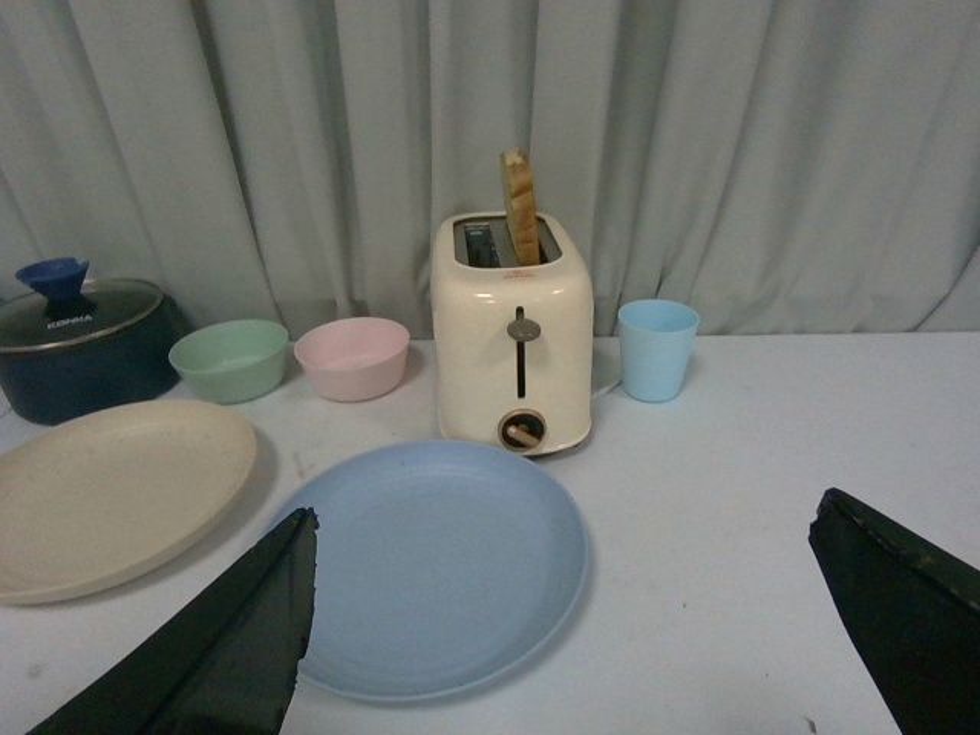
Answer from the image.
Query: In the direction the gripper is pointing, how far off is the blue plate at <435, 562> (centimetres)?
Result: 22.6 cm
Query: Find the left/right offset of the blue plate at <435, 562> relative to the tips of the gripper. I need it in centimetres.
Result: left 4.7 cm
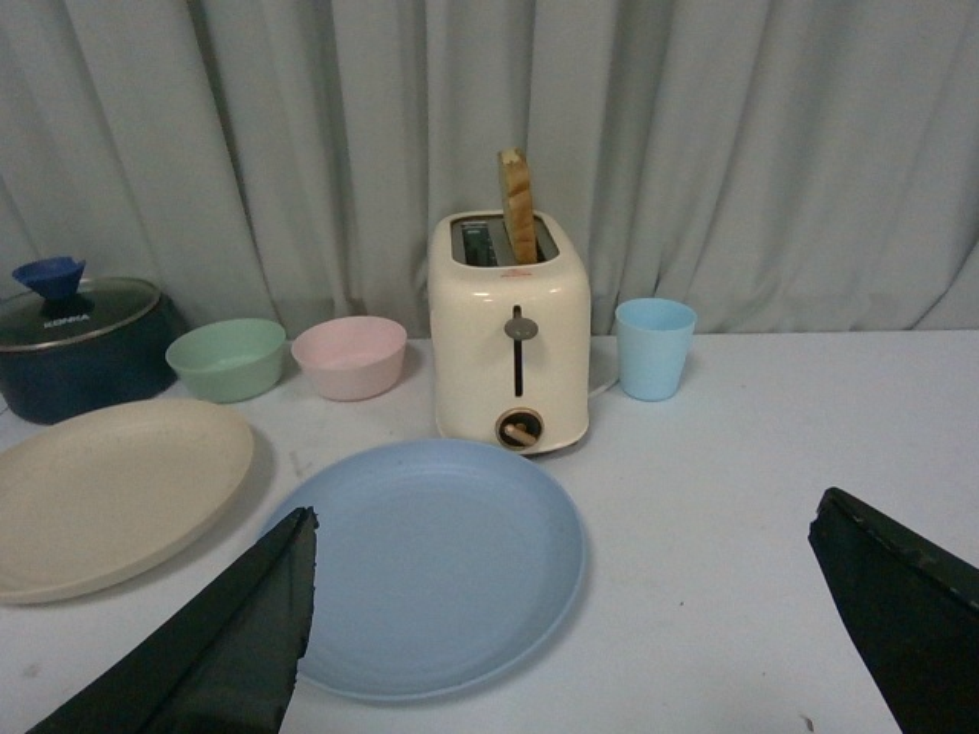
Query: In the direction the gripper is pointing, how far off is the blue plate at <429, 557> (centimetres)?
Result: 23.0 cm
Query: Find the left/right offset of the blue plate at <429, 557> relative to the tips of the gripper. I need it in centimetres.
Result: left 5.2 cm
